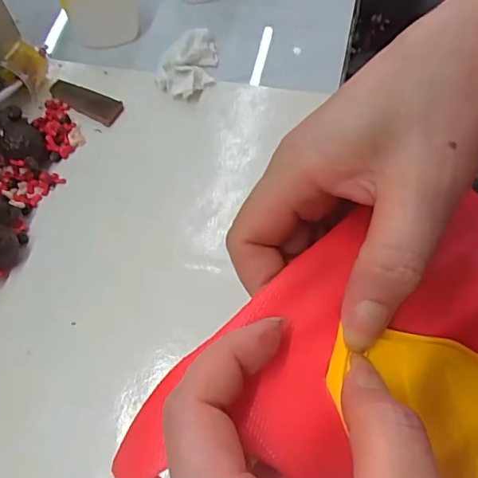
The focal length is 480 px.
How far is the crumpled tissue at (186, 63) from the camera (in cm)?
31.7
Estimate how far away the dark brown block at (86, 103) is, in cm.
31.1
